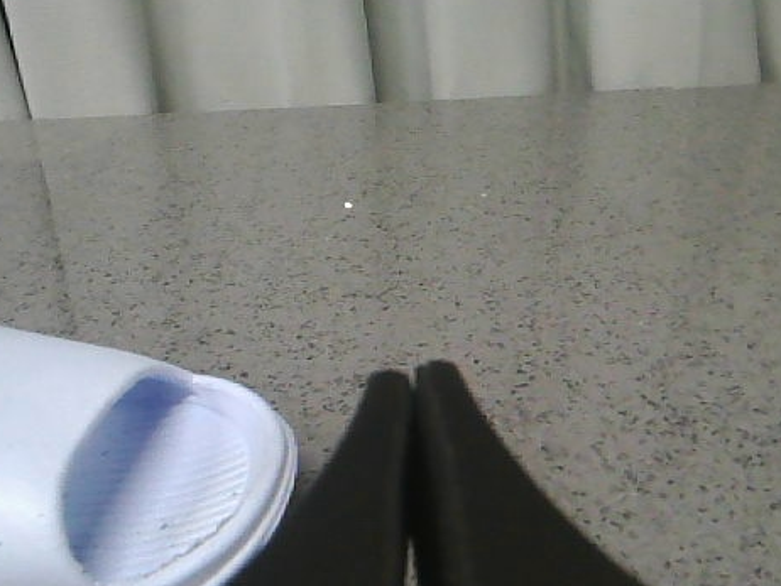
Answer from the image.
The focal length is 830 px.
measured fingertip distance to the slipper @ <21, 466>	12 cm
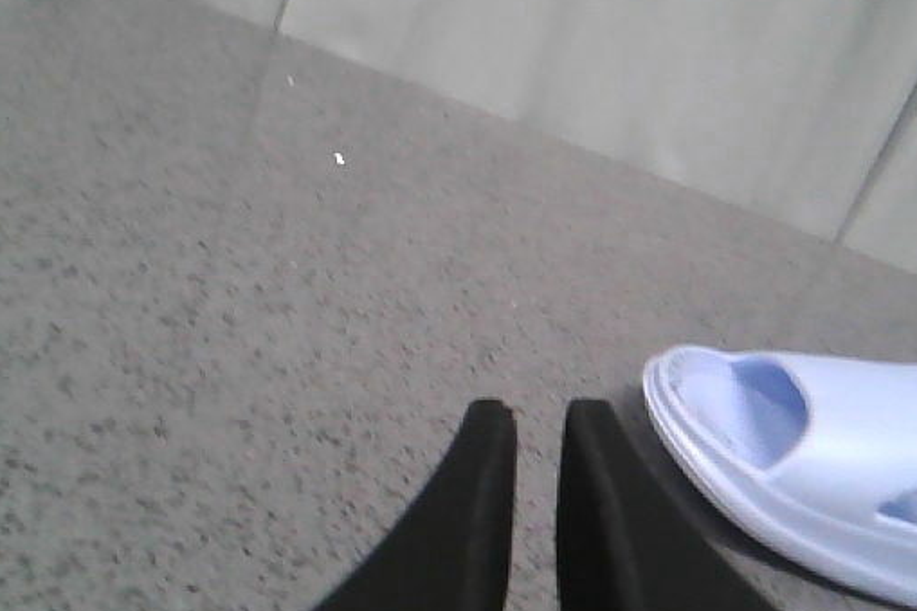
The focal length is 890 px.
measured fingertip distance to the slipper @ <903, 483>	20 cm
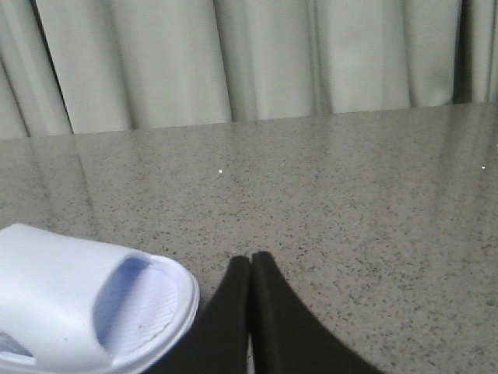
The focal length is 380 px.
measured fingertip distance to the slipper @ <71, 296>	13 cm
